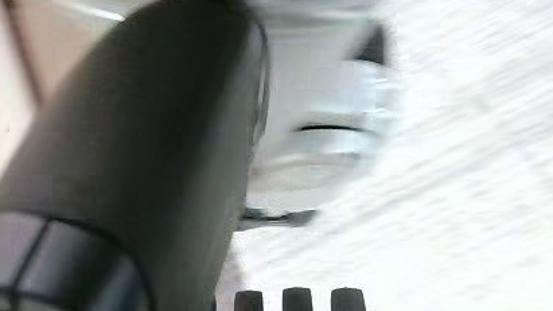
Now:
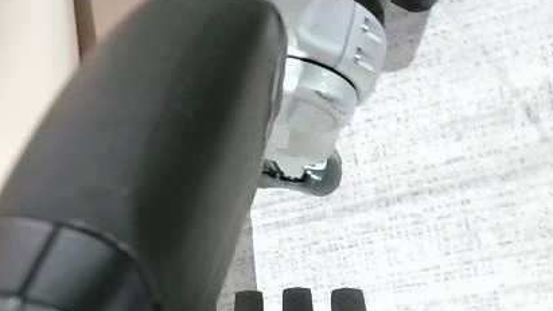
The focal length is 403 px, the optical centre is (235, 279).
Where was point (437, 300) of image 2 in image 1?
[442, 299]
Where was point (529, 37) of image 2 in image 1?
[460, 35]
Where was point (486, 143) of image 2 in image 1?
[446, 141]
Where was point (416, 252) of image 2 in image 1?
[409, 257]
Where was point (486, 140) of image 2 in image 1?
[446, 138]
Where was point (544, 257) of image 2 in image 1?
[528, 234]
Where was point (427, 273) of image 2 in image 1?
[425, 275]
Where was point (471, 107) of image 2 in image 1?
[424, 110]
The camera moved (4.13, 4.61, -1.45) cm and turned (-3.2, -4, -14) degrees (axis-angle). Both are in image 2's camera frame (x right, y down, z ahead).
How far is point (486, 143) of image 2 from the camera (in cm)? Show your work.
Same point in image 1: (446, 141)
Lens distortion: small
Corrected for the turn = (446, 141) rotated by (3.2, 4, 14) degrees = (519, 172)
Shift in x = 519 - 486 = 33 px
Pixels from centre = 519 - 235 = 284 px
Depth = (focal length · move right - pixels from centre · move ahead) / shift = (403 · 4.13 - 284 · (-1.45)) / 33 = (1664.39 - (-411.8)) / 33 = 2076.19 / 33 = 62.9 cm
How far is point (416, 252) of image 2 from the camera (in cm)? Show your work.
Same point in image 1: (409, 257)
Lens distortion: small
Corrected for the turn = (409, 257) rotated by (3.2, 4, 14) degrees = (446, 281)
Shift in x = 446 - 416 = 30 px
Pixels from centre = 446 - 235 = 211 px
Depth = (focal length · move right - pixels from centre · move ahead) / shift = (403 · 4.13 - 211 · (-1.45)) / 30 = (1664.39 - (-305.95)) / 30 = 1970.34 / 30 = 65.7 cm
